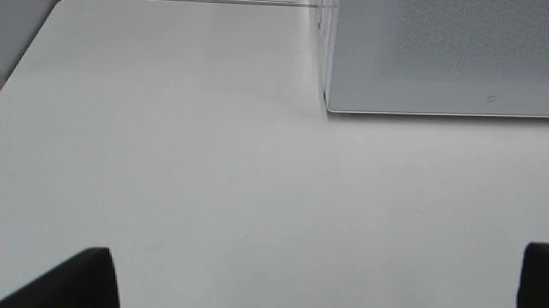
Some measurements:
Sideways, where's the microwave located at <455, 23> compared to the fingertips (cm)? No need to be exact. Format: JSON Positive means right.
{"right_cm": 13}
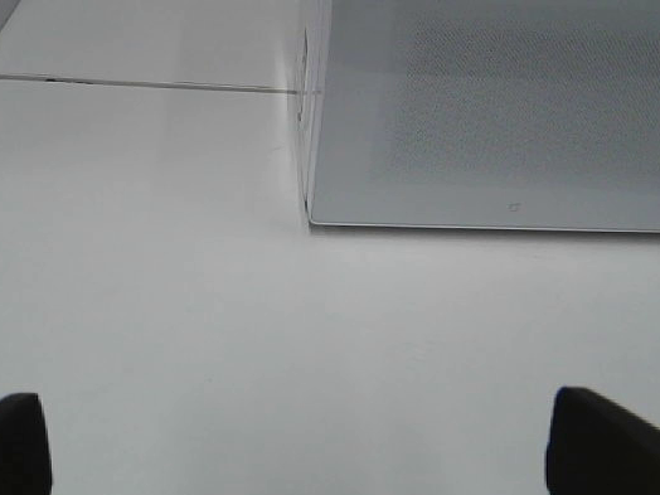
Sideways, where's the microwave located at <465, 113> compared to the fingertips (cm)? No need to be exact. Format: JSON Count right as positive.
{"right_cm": 13}
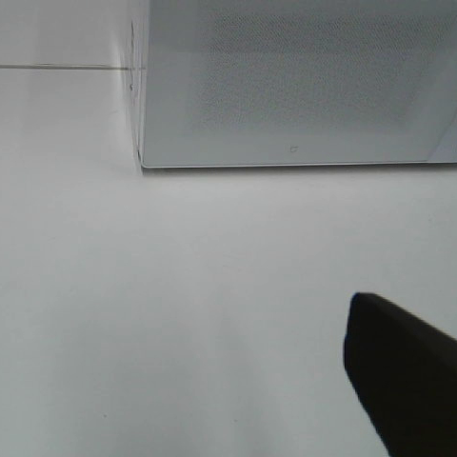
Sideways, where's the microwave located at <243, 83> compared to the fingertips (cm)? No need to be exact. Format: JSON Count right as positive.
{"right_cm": 9}
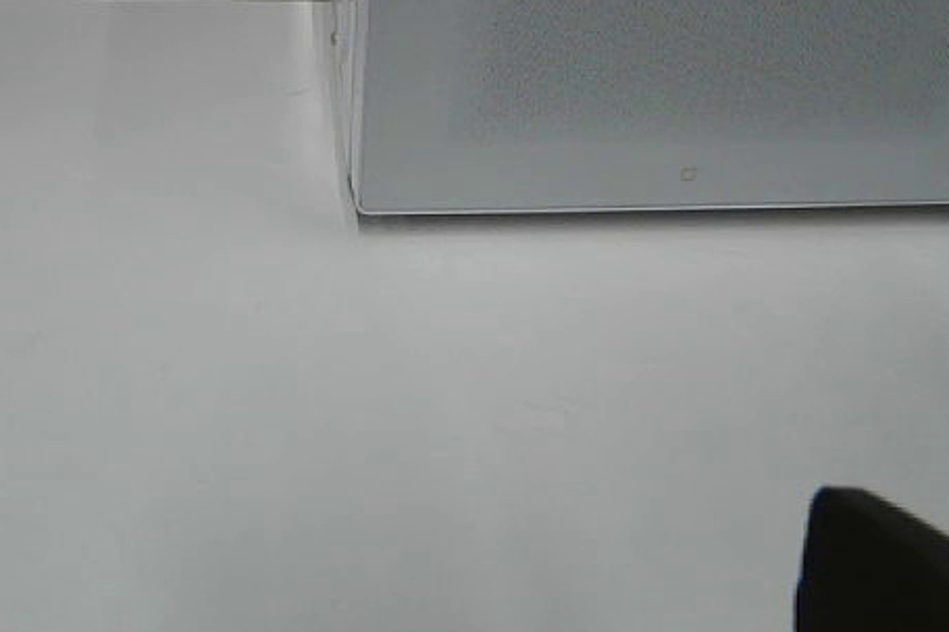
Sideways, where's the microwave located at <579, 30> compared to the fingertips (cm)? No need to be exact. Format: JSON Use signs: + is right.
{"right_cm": 9}
